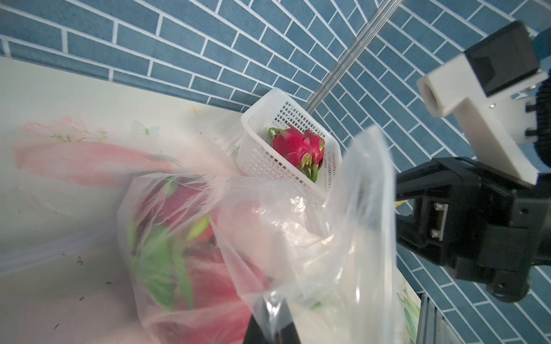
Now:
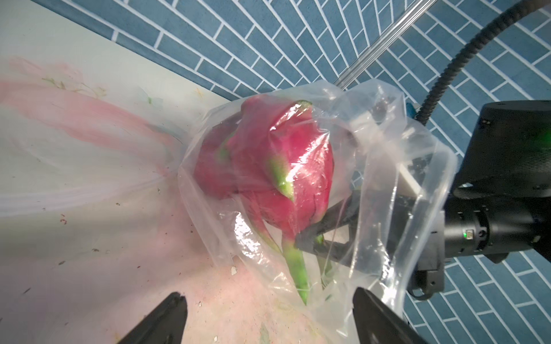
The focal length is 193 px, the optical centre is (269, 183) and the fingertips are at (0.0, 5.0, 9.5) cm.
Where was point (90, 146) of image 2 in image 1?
[96, 189]
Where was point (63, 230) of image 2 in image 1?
[81, 269]
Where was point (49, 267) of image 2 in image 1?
[72, 303]
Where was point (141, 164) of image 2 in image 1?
[143, 196]
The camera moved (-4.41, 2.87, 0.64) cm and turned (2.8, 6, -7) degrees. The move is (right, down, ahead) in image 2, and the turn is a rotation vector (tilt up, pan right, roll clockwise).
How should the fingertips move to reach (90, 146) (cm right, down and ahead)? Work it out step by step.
Same point in image 1: (96, 189)
Lens distortion: small
With the camera's turn undone = (96, 189) rotated by (-2.8, -6, 7) degrees = (56, 175)
Shift in x = 56 − 90 = -34 px
Pixels from centre = 56 − 269 = -213 px
Depth = (focal length × move right − pixels from centre × move ahead) ÷ shift = (193 × (-4.41) − (-213) × 0.64) ÷ (-34) = (-851.13 − (-136.32)) ÷ (-34) = -714.81 ÷ (-34) = 21.0 cm
Right of the camera = (x − centre x) × depth ÷ focal length = (90 − 269) × 21.0 ÷ 193 = -19.5 cm
Down from the camera = (y − centre y) × depth ÷ focal length = (146 − 183) × 21.0 ÷ 193 = -4.0 cm
Offset = (right, down, depth) − fingertips = (-19.5, -4.0, 21.0) − (0.0, 5.0, 9.5) = (-19.5, -9.0, 11.5) cm
Between the fingers? no
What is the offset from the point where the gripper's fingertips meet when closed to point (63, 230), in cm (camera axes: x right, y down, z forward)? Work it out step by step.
Same point in image 1: (81, 269)
Lens distortion: small
With the camera's turn undone = (81, 269) rotated by (-2.8, -6, 7) degrees = (20, 264)
Shift in x = 20 − 63 = -43 px
Pixels from centre = 20 − 269 = -249 px
Depth = (focal length × move right − pixels from centre × move ahead) ÷ shift = (193 × (-4.41) − (-249) × 0.64) ÷ (-43) = (-851.13 − (-159.36)) ÷ (-43) = -691.77 ÷ (-43) = 16.1 cm
Right of the camera ≈ -17.3 cm
Down from the camera ≈ 3.5 cm
Offset = (right, down, depth) − fingertips = (-17.3, 3.5, 16.1) − (0.0, 5.0, 9.5) = (-17.3, -1.5, 6.6) cm
Between the fingers? no
